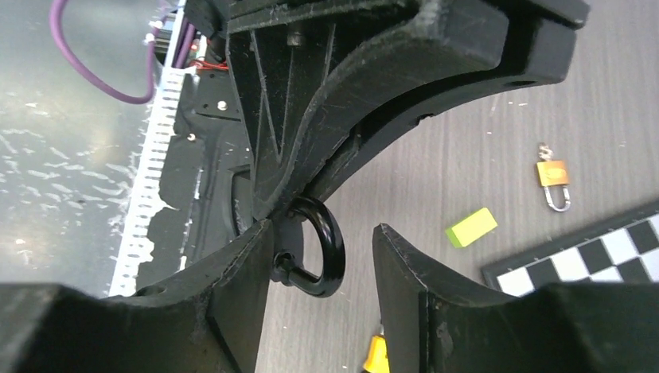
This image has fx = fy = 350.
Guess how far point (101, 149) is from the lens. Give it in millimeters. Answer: I'd estimate 393 mm.
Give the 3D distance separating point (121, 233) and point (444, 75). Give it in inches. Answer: Approximately 15.9 in.
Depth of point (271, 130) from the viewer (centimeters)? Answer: 12.7 cm or so.
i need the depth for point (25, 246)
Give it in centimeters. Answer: That's 36.4 cm.
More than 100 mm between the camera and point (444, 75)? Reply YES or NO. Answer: NO.
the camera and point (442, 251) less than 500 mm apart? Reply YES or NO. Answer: YES.
